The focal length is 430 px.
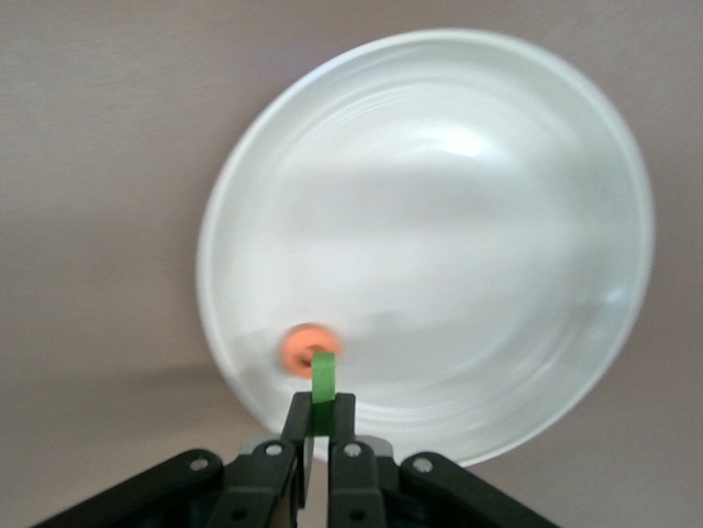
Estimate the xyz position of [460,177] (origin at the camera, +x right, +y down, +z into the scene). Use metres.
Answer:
(0.049, -0.040, 0.194)

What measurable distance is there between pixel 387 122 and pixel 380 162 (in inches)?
0.66

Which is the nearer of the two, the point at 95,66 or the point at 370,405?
the point at 95,66

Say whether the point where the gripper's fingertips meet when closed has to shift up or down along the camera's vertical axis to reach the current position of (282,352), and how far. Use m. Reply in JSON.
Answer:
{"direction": "up", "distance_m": 0.019}

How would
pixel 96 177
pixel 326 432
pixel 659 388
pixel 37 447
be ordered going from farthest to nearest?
pixel 659 388 → pixel 37 447 → pixel 96 177 → pixel 326 432

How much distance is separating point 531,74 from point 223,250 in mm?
142

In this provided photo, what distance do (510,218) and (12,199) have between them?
0.220 m

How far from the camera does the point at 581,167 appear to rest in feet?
0.621

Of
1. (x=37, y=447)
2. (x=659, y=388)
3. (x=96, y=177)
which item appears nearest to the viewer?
(x=96, y=177)

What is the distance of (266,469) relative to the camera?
110 millimetres

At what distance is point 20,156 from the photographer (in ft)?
0.571

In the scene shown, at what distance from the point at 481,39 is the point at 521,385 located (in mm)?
165

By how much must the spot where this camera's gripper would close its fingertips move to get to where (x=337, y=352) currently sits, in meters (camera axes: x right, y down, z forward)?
(0.003, -0.018, 0.039)

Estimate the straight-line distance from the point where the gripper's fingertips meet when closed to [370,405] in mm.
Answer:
58

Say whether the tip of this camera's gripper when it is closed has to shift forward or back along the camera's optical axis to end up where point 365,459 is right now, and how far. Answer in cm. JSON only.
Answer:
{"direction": "back", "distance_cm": 4.9}

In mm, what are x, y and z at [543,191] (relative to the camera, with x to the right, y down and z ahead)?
(88, -35, 198)

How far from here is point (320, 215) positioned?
191 millimetres

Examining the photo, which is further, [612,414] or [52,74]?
[612,414]

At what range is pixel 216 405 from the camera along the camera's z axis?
21.6 cm

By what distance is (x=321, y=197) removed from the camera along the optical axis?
0.619ft

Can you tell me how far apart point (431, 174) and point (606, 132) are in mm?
74

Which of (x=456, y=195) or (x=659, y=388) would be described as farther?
(x=659, y=388)

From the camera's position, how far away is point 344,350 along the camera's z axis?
8.24 inches

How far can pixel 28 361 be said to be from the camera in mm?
198

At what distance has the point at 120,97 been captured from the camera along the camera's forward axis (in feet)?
0.564

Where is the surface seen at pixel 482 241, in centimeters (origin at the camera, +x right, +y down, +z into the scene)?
(6.2, -1.2, 20.4)

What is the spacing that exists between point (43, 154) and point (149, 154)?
43mm
